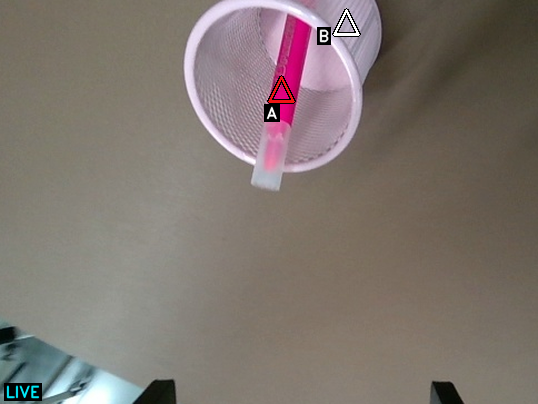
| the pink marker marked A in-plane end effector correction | left: 1 cm and up: 12 cm |
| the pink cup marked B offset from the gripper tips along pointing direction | 5 cm |
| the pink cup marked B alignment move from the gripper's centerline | right: 2 cm and up: 15 cm |
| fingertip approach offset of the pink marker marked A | 6 cm |
